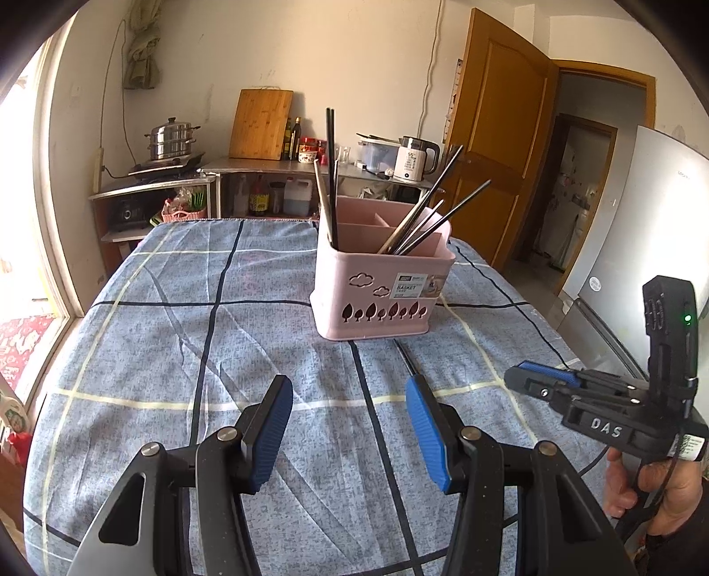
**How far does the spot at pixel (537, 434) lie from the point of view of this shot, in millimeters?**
230mm

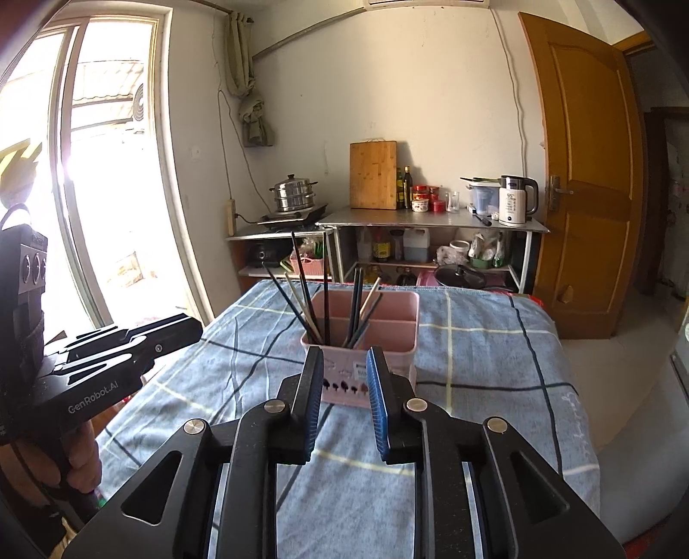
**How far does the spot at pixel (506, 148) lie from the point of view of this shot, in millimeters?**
1212mm

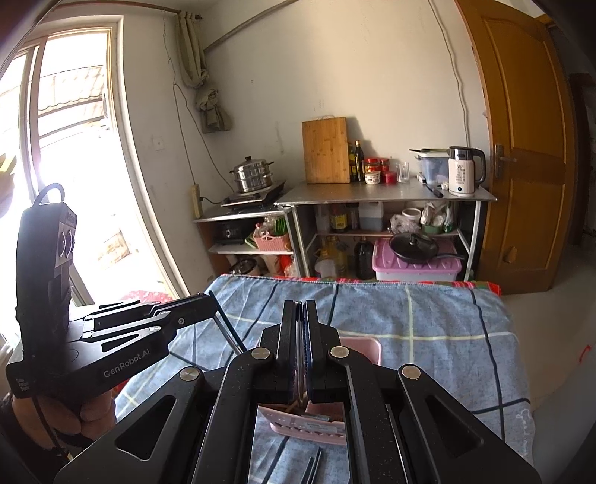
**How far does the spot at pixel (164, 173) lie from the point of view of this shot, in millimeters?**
1224mm

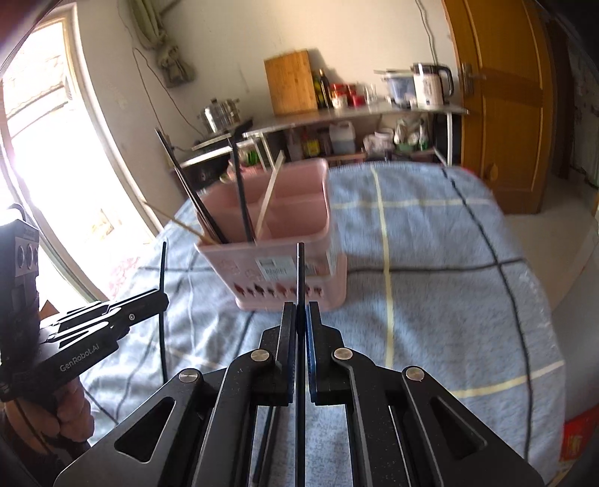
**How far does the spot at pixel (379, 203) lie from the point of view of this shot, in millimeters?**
381mm

